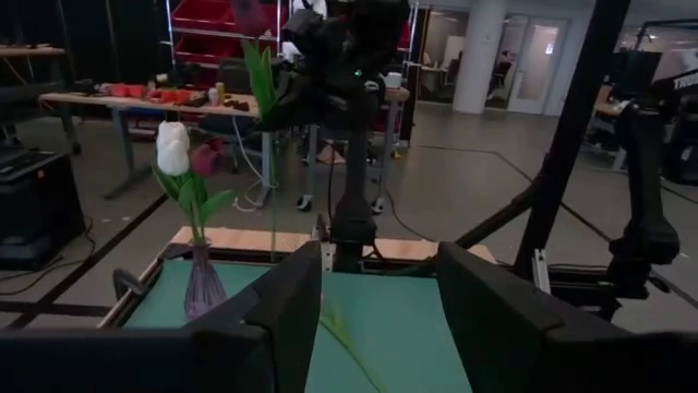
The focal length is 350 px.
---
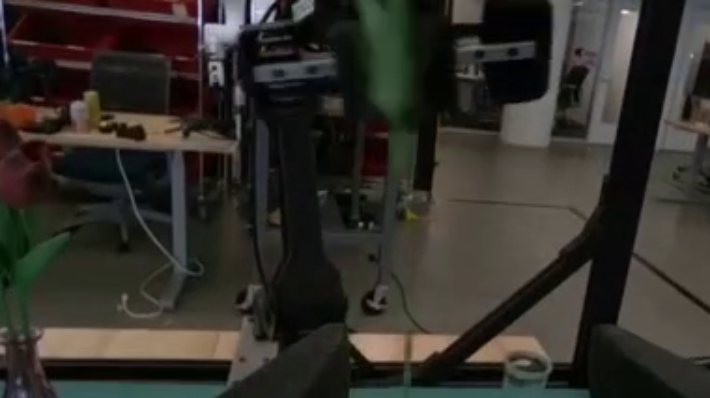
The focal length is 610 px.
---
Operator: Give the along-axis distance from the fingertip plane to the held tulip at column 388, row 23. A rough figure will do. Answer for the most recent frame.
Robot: 27 centimeters
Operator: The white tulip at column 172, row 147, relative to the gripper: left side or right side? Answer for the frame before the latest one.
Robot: Left
